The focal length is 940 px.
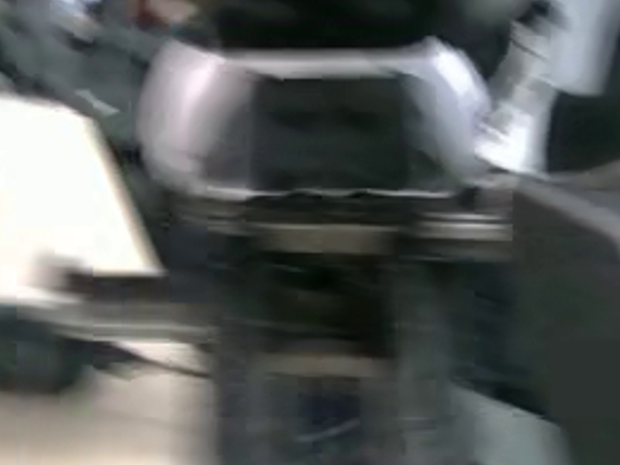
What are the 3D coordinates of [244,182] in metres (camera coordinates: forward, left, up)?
(0.152, 0.011, 0.008)

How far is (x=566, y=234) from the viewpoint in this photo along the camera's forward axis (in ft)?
0.310

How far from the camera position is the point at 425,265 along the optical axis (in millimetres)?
162

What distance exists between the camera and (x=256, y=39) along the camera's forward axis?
0.159 m

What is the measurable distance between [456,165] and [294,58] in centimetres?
3.2

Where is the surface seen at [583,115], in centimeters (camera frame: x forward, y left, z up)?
(36.7, -10.1, 4.4)

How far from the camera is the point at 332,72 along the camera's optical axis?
153 millimetres

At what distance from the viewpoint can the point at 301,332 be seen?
0.154 meters

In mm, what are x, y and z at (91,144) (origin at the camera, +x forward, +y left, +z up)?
(672, 159, 64)

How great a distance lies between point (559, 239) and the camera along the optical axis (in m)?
0.096

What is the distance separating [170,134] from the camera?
0.527 ft

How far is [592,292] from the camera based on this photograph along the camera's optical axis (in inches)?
3.51

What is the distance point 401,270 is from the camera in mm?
161

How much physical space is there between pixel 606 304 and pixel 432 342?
0.070 metres
